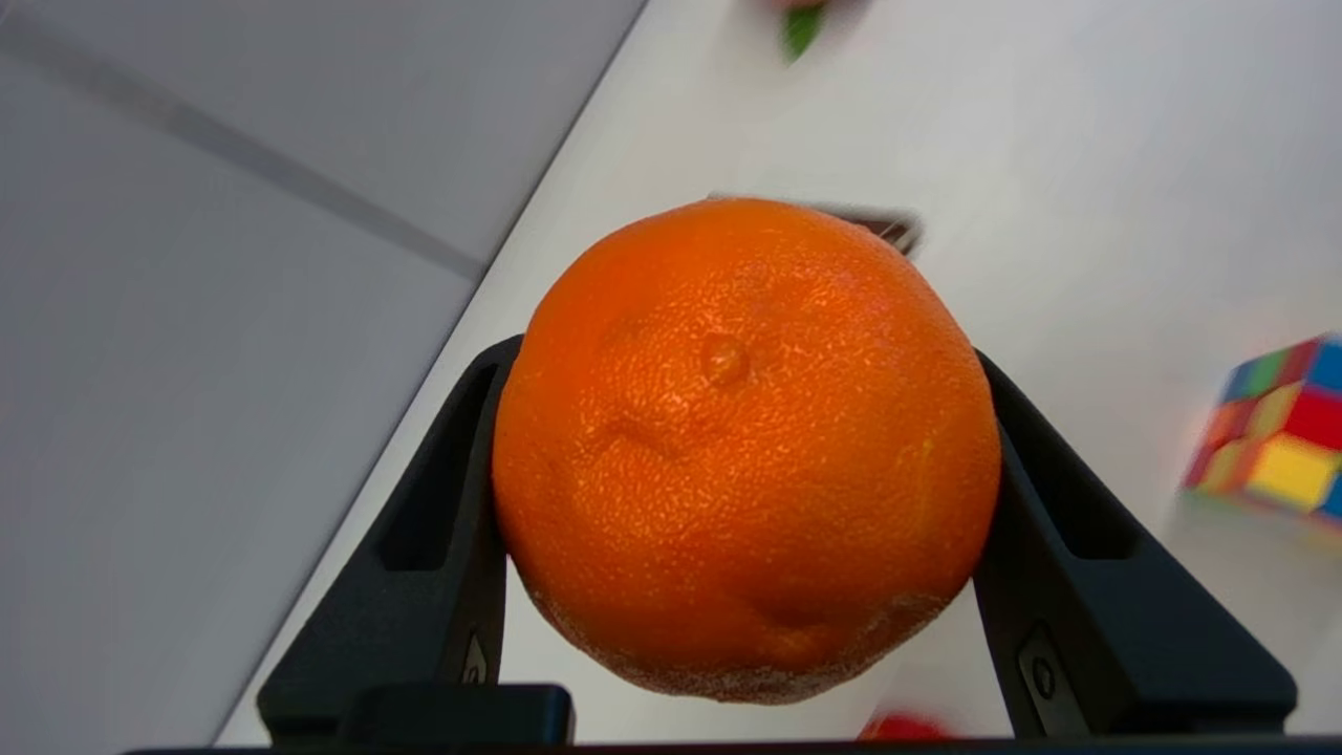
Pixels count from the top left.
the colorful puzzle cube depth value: 21.5 cm
